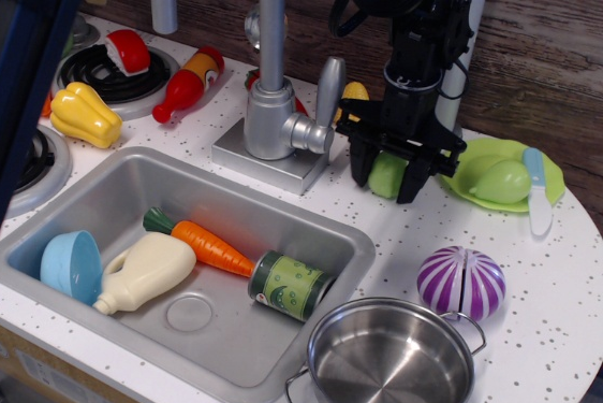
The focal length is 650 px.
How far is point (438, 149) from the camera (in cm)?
49.3
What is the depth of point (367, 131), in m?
0.507
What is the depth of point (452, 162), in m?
0.489
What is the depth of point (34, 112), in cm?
17.8
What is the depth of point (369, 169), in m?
0.550
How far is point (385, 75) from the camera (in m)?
0.458
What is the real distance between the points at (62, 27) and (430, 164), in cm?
36.6
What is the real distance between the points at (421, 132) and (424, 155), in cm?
1.7
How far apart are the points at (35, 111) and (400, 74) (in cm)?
33.0
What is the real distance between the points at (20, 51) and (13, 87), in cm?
0.9
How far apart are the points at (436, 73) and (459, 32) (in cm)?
3.4
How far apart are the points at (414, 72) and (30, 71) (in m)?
0.330
